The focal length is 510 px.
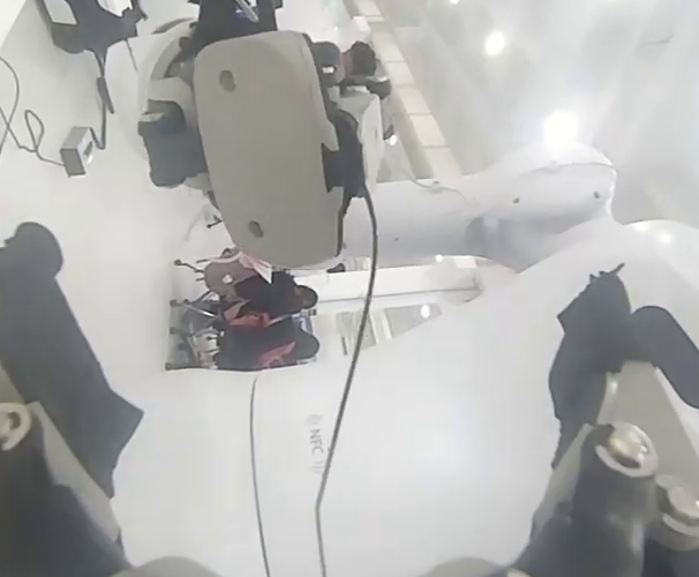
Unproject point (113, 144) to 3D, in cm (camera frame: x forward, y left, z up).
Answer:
(268.5, 127.9, 78.5)

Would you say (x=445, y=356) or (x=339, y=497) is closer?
(x=339, y=497)

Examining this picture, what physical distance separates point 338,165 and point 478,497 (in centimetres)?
25.0

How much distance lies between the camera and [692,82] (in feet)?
13.518

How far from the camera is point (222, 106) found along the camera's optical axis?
127mm

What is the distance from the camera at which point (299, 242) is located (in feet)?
0.473

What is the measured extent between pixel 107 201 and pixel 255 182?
2736mm

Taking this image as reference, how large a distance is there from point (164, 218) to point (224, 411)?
11.246 ft

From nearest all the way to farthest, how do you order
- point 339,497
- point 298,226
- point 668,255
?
1. point 298,226
2. point 339,497
3. point 668,255

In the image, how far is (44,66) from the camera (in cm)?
197.2

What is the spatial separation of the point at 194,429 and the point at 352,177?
26.2cm

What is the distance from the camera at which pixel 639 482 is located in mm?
79

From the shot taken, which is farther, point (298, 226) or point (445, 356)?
point (445, 356)

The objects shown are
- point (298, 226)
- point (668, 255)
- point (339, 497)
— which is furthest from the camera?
point (668, 255)

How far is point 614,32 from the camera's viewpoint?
4.456 meters

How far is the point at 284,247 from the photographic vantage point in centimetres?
14.6

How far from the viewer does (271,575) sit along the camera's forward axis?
11.45 inches

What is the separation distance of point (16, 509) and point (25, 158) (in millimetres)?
2098

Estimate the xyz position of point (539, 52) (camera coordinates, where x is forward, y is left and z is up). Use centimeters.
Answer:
(501.7, -185.0, 234.6)

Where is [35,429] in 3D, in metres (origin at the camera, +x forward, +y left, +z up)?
(0.080, 0.049, -0.022)

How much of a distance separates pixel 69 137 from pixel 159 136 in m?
2.397

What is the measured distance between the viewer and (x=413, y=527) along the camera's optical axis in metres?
0.305
